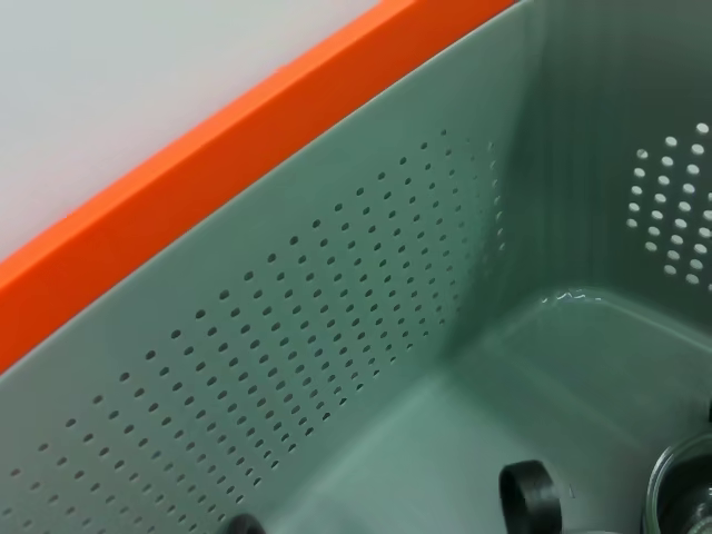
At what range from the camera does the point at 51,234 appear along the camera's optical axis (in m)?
0.183

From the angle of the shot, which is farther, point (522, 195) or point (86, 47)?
point (522, 195)

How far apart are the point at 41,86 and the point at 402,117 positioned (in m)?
0.114

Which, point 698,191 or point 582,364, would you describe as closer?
point 698,191

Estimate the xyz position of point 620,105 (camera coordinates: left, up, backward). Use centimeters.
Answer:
(-10.6, 6.5, -26.6)

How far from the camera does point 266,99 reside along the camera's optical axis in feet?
0.655

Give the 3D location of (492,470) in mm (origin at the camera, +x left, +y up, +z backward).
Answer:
(-65, -90, -310)

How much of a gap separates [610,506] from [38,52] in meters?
0.270

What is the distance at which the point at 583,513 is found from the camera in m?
0.290

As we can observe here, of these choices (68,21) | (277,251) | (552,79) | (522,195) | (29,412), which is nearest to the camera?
(68,21)

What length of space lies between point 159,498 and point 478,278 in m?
0.170

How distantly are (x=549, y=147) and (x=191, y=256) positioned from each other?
0.533 feet

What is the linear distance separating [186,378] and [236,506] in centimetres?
8.7

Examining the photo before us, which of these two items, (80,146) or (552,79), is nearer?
(80,146)

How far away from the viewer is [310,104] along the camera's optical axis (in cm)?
20.9

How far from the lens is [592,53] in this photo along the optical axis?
0.255 m

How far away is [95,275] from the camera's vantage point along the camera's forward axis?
0.627ft

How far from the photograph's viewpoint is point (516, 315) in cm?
35.3

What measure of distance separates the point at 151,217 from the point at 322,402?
0.133 m

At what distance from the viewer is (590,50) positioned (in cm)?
25.4

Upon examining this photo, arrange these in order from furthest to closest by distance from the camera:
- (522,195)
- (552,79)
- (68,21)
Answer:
(522,195) → (552,79) → (68,21)

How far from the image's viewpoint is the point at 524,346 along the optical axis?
1.130ft

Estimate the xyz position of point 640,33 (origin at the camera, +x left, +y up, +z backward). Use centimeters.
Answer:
(-10.3, 8.4, -24.2)
